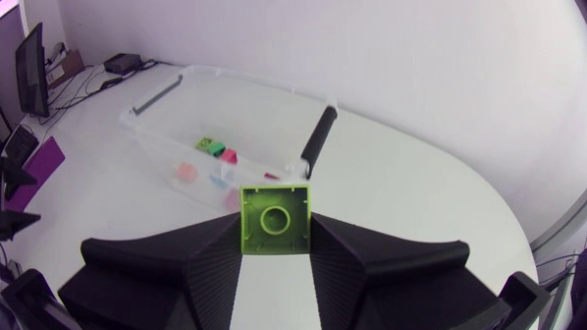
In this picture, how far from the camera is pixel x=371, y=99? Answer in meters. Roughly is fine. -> The depth is 0.55 m.
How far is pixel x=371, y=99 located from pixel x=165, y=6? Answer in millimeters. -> It's about 779 mm.
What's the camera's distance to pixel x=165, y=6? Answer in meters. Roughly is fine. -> Looks like 0.56 m.
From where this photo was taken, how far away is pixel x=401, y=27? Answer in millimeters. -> The camera is 385 mm from pixel x=401, y=27.
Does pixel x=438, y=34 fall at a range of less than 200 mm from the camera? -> no
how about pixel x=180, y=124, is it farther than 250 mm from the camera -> yes
